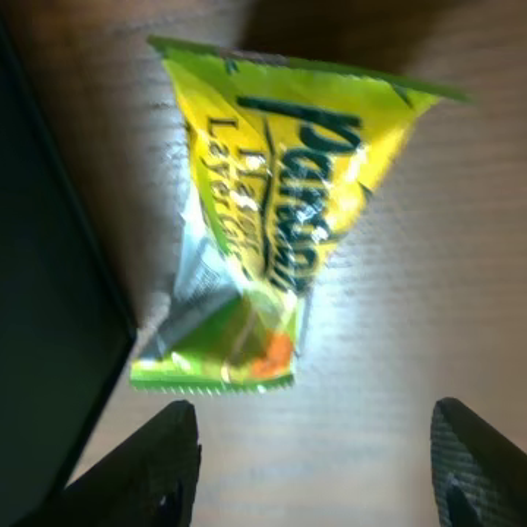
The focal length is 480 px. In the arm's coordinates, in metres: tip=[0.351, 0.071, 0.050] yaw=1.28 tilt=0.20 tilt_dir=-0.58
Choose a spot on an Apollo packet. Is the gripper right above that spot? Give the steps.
Apollo packet: at (299, 123)
Going straight down, the gripper lands at: (321, 255)
Gap right in the picture ≈ -0.003 m
Gap up in the picture ≈ 0.053 m
Picture right, in the arm's axes = (cos(yaw), sin(yaw)) = (cos(1.28), sin(1.28)) = (0.287, 0.958)
Picture up, in the arm's axes = (-sin(yaw), cos(yaw)) = (-0.958, 0.287)
Move = gap right · picture right + gap up · picture up = -0.003 · (0.287, 0.958) + 0.053 · (-0.958, 0.287) = (-0.052, 0.012) m
Goal = tip + move = (0.351, 0.071) + (-0.052, 0.012) = (0.299, 0.083) m
Distance to move = √((-0.052)² + 0.012²) = 0.053 m
Lined up (within 0.02 m)? 0.053 ≥ 0.02, so no
